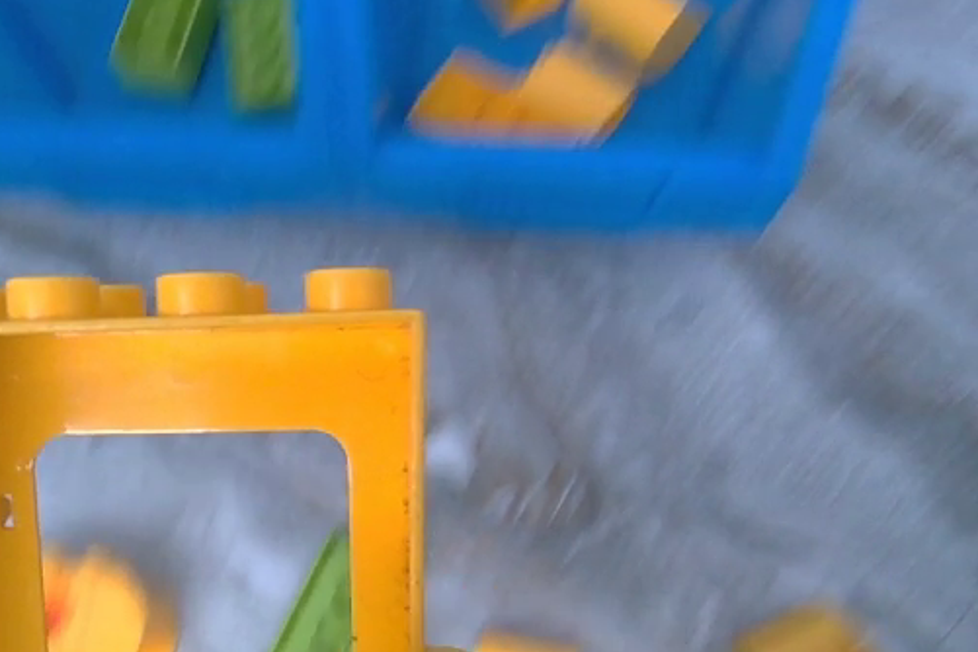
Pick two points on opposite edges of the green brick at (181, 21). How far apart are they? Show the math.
Actual size: about 3.7 cm
Edge pixels: (129, 6), (213, 31)
Apparent size = sqrt((213 - 129)^2 + (31 - 6)^2) = 88 px
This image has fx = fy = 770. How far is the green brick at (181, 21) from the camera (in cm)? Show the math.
Distance = focal length * actual size / apparent size = 770 * 3.7 / 88 = 32.4 cm
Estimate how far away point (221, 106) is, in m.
0.337
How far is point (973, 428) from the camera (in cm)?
27.2
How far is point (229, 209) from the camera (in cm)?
29.8
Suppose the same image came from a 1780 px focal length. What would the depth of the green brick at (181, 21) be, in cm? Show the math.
Distance = focal length * actual size / apparent size = 1780 * 3.7 / 88 = 74.8 cm
